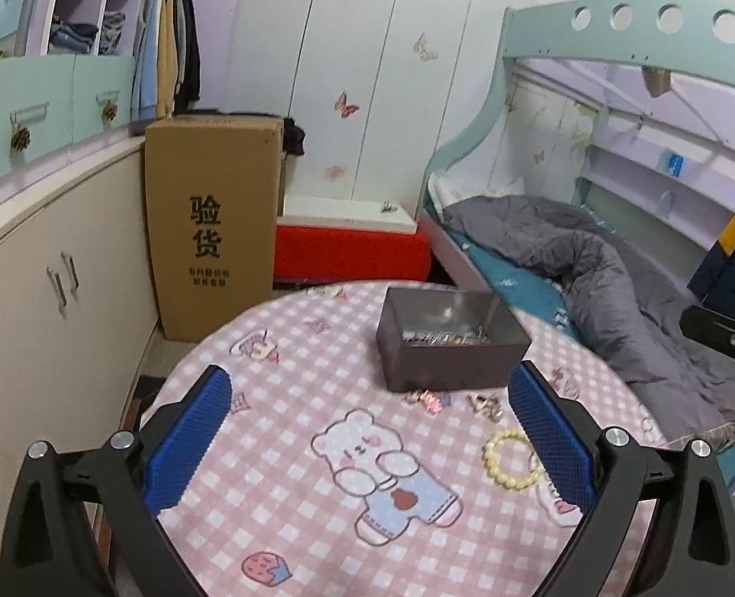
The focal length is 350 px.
(1) Okay, the tall cardboard box at 210,224 versus the red bench at 350,252: which one's closer to the camera?
A. the red bench
B. the tall cardboard box
Solution: B
(2) Check whether the distance from the camera to the silvery trinket at 485,407 is below 26 in.
A. Yes
B. No
Solution: A
(3) I need to know which is nearer the camera, the pink checked cloth at 283,484 or the grey quilt at 621,281.
A. the pink checked cloth
B. the grey quilt
Solution: A
(4) Give the depth of the surface at 267,133 relative to the camera.
A. 35.2 in
B. 17.6 in
Solution: A
(5) Quick one: depth of the pink trinket at 426,400?
A. 13.0 in
B. 8.3 in
Solution: A
(6) Let me know the depth of the surface at 555,497.
A. 17.1 in
B. 30.4 in
C. 9.6 in
D. 54.1 in
Solution: C
(7) Which one is more distant from the lens: the surface at 299,57 or the surface at 323,156?
A. the surface at 299,57
B. the surface at 323,156
Solution: B
(8) Let me know the depth of the surface at 346,243.
A. 60.9 in
B. 41.2 in
Solution: A
